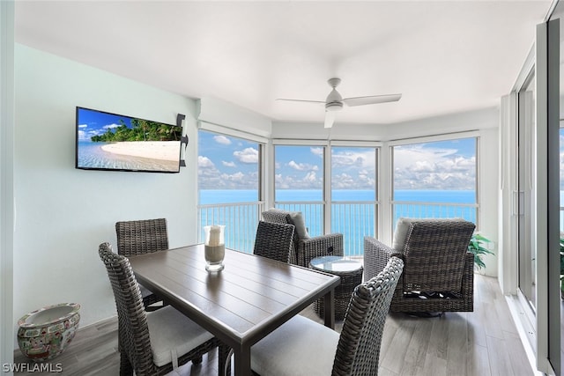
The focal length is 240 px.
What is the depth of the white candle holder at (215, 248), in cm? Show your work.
Endpoints: (214, 225), (214, 272)
Actual size ≈ 32.0 cm
Size in pixels = 272 - 225 = 47 px
Depth = focal length * actual size / size in pixels = 240 * 32.0 / 47 = 163.4 cm
